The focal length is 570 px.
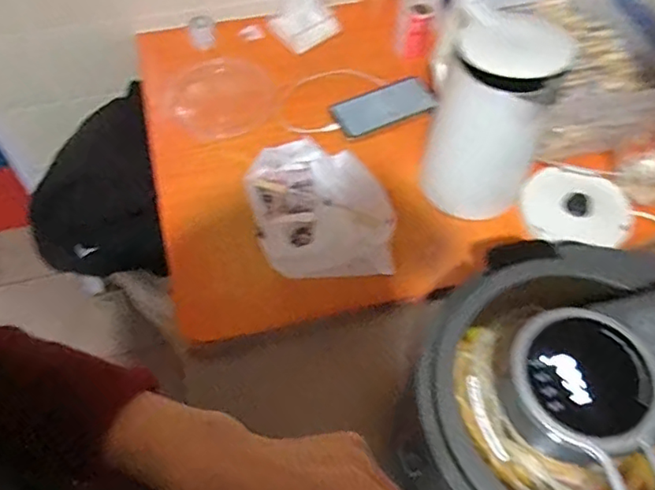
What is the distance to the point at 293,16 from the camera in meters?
1.006

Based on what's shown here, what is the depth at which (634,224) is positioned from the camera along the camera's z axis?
0.815m

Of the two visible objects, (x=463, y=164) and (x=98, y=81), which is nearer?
(x=463, y=164)

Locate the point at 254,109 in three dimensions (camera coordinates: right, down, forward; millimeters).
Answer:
(-115, -213, 904)

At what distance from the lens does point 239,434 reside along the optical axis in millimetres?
325

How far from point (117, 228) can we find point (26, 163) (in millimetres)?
250

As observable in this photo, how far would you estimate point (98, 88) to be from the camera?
3.482 feet

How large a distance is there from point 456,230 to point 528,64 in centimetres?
25.0

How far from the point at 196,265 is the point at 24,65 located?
1.782 ft

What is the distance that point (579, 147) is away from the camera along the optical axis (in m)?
0.868

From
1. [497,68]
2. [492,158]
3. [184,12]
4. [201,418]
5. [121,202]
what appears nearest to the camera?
[201,418]

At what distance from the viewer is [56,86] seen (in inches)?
41.84

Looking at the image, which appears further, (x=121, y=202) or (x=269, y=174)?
(x=121, y=202)

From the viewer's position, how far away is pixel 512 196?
78.0 cm

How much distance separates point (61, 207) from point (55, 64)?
0.261 metres

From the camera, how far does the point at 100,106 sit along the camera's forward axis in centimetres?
107.3

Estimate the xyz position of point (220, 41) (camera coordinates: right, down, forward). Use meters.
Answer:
(-0.181, -0.345, 0.977)

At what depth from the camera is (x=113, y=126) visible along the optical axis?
1.077 meters

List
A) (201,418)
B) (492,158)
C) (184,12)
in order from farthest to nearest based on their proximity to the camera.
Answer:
(184,12) > (492,158) > (201,418)

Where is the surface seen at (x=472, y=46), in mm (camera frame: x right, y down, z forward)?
(165, -225, 650)

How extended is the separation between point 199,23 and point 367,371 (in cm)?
65.2

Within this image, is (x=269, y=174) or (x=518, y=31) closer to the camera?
(x=518, y=31)

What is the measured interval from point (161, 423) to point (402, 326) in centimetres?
47.3
